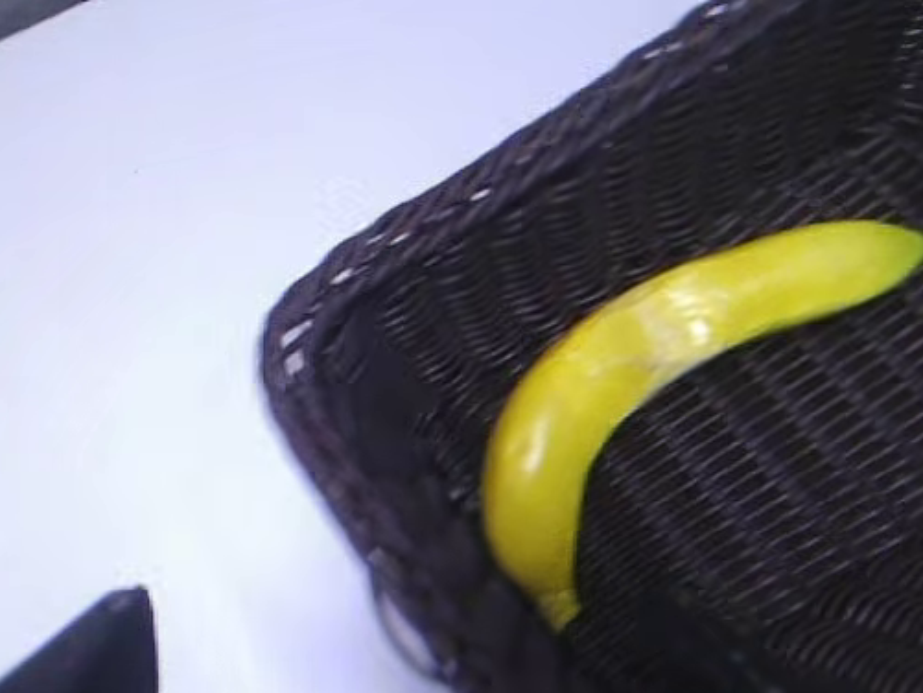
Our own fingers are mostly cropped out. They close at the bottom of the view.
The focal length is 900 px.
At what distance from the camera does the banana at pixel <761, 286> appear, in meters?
0.29
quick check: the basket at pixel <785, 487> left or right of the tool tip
right
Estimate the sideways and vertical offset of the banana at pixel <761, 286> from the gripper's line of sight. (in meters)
right: 0.12, up: 0.01
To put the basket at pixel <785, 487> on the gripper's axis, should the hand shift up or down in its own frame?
down
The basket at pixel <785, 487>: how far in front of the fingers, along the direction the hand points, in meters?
0.18
